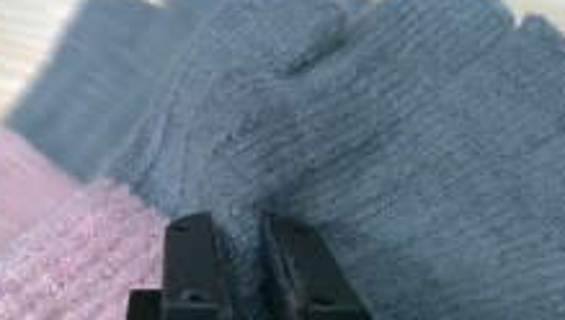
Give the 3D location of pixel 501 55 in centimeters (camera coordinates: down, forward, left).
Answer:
(-2.1, 13.1, -4.5)

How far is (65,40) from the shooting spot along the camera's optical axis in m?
0.193

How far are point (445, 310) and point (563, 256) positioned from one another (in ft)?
0.076

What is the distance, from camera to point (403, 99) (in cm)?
12.5

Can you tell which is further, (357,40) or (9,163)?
(9,163)

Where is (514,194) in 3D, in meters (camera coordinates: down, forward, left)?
(0.007, 0.114, -0.043)

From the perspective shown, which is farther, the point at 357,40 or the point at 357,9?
the point at 357,9

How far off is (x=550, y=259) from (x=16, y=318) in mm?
98

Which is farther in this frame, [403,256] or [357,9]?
[357,9]

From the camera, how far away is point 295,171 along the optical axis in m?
0.111

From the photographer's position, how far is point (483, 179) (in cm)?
11.6

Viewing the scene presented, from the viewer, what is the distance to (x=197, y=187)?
0.107 metres

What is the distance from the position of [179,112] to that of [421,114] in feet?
0.164

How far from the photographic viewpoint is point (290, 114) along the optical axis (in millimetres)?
116

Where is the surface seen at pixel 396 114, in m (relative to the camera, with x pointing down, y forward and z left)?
(-0.009, 0.123, -0.023)

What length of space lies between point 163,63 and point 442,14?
0.089 meters

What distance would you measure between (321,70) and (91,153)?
0.082 metres

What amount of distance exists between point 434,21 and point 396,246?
52 mm

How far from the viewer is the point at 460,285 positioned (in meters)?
0.107

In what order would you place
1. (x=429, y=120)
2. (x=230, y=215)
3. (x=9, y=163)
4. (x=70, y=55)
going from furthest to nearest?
(x=70, y=55) > (x=9, y=163) > (x=429, y=120) > (x=230, y=215)

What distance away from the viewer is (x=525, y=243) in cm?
11.0

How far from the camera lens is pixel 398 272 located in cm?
10.8

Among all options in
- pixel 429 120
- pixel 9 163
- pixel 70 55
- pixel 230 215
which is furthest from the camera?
pixel 70 55
